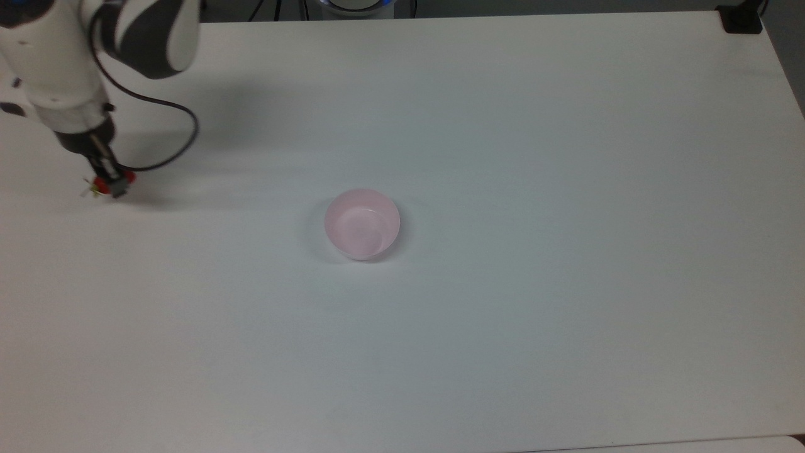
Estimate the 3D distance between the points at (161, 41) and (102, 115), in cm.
14.8
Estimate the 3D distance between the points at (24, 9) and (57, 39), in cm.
3.8
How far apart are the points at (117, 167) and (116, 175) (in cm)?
4.8
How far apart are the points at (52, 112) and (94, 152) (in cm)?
9.6
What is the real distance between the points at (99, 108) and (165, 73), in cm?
10.3
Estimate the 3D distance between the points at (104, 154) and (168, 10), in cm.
24.5
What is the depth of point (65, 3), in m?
0.588
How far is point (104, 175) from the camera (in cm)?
81.0
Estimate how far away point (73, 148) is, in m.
0.738
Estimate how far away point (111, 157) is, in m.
0.777
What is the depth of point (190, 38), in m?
0.661
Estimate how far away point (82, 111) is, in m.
0.676
